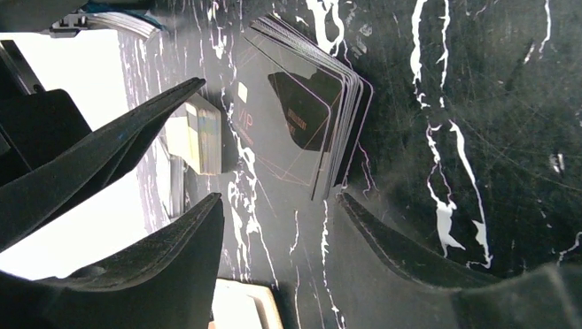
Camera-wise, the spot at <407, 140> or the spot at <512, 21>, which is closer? the spot at <512, 21>
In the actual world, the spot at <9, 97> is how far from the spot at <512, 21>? approx. 22.6 cm
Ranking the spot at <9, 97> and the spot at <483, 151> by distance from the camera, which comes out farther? the spot at <9, 97>
